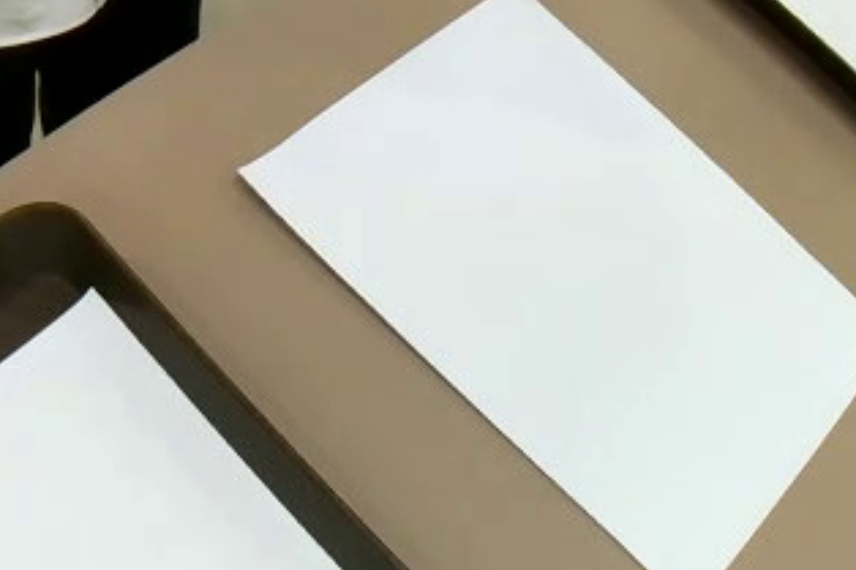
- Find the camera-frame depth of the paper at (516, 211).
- Looks like 497 mm.
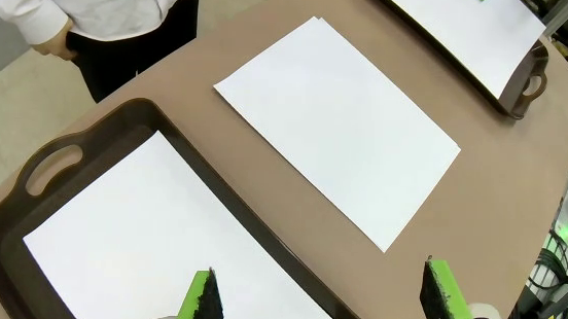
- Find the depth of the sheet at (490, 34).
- Looks like 615 mm.
